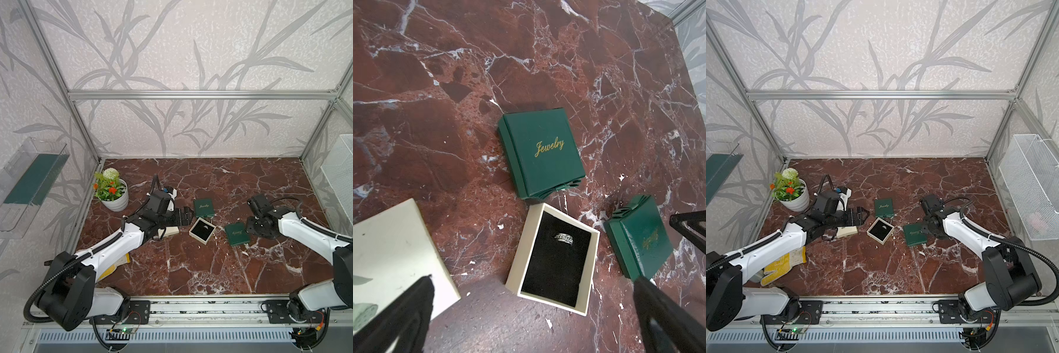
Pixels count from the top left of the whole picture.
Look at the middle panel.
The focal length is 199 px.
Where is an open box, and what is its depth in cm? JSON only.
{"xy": [527, 247], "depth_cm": 20.1}
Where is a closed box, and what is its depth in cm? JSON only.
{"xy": [543, 152], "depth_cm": 21.8}
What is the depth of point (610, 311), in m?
0.263
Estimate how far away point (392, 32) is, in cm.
20.0
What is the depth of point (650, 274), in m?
0.261
